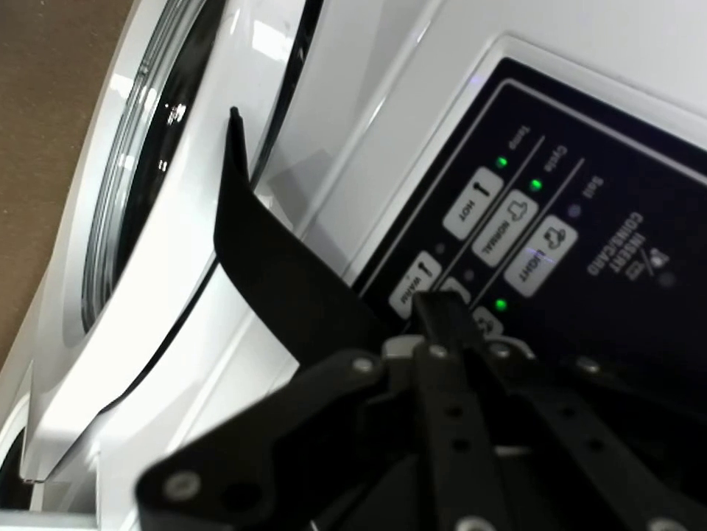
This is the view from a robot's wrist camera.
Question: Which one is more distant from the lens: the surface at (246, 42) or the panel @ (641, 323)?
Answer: the surface at (246, 42)

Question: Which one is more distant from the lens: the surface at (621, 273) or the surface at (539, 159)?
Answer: the surface at (539, 159)

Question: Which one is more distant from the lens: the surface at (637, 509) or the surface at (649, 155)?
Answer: the surface at (649, 155)

